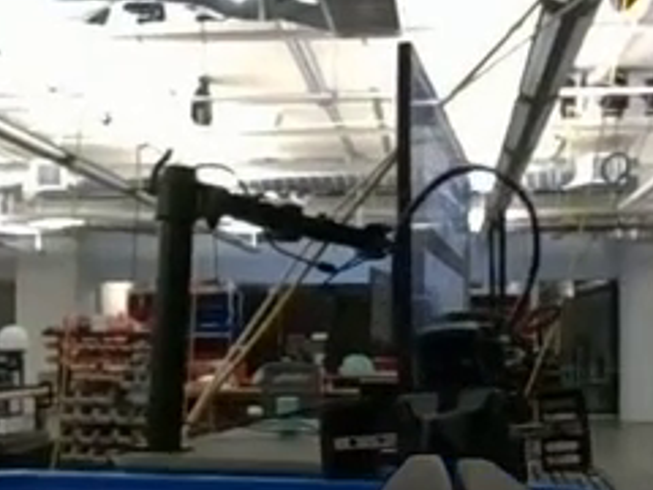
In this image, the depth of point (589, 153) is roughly 521.7cm.
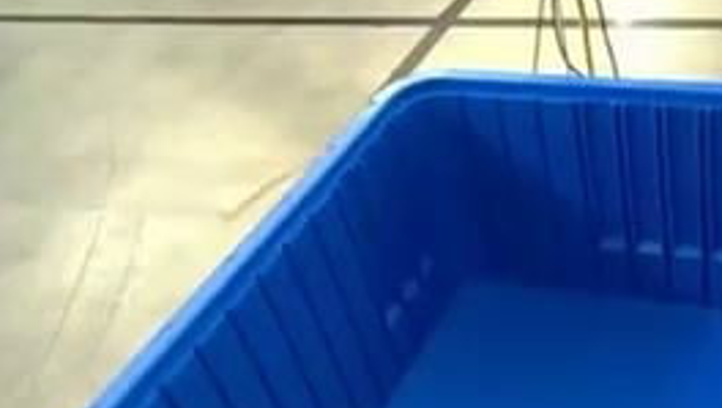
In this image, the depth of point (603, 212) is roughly 69.2cm.
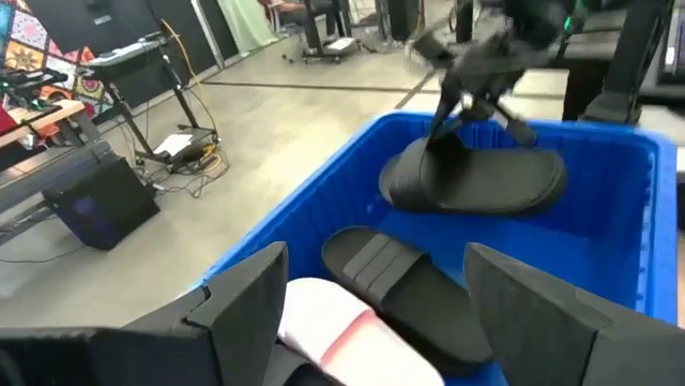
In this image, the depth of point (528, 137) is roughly 38.5cm.
